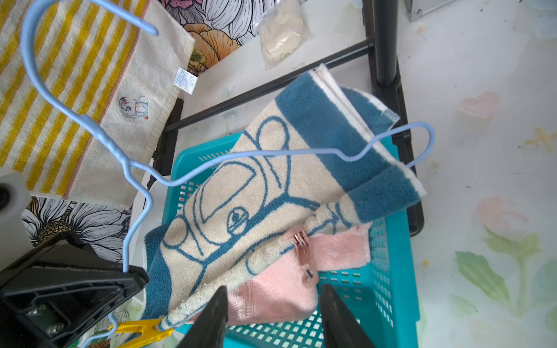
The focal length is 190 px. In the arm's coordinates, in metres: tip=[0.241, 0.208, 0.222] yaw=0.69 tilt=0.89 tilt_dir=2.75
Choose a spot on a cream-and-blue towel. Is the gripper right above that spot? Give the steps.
Cream-and-blue towel: at (240, 193)
Spot straight below the gripper: (347, 264)
Gap right in the image ≈ -0.117 m
Gap up in the image ≈ 0.083 m
Image right, in the arm's axes = (cos(yaw), sin(yaw)) = (cos(0.69), sin(0.69)) = (0.771, 0.637)
Image up, in the arm's axes = (-sin(yaw), cos(yaw)) = (-0.637, 0.771)
Move = gap right · image right + gap up · image up = -0.117 · (0.771, 0.637) + 0.083 · (-0.637, 0.771) = (-0.143, -0.011) m
New position = tip + move = (0.241, 0.208) + (-0.143, -0.011) = (0.098, 0.197) m
Length of the move = √((-0.143)² + (-0.011)²) = 0.143 m
Lined up (within 0.02 m)? 0.143 ≥ 0.02, so no
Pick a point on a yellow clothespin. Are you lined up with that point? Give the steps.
Yellow clothespin: at (141, 330)
Spot straight below the gripper: (347, 264)
Gap right in the image ≈ -0.178 m
Gap up in the image ≈ -0.058 m
Image right, in the arm's axes = (cos(yaw), sin(yaw)) = (cos(0.69), sin(0.69)) = (0.771, 0.637)
Image up, in the arm's axes = (-sin(yaw), cos(yaw)) = (-0.637, 0.771)
Move = gap right · image right + gap up · image up = -0.178 · (0.771, 0.637) + (-0.058) · (-0.637, 0.771) = (-0.100, -0.158) m
New position = tip + move = (0.241, 0.208) + (-0.100, -0.158) = (0.141, 0.050) m
Length of the move = √((-0.100)² + (-0.158)²) = 0.187 m
Lined up (within 0.02 m)? 0.187 ≥ 0.02, so no
